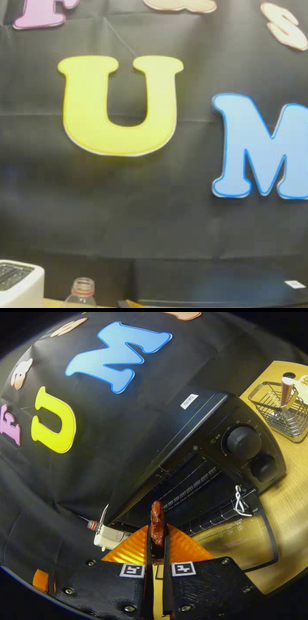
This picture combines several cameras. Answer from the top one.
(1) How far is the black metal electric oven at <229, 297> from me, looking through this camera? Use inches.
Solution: ~15.3 inches.
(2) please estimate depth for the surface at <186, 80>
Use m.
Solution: ~0.808 metres.
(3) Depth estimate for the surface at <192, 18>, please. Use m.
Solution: ~0.871 metres.
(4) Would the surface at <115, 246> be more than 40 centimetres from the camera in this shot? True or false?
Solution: True.
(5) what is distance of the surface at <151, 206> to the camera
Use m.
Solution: ~0.729 metres.
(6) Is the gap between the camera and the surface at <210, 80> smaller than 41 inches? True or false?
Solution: True.
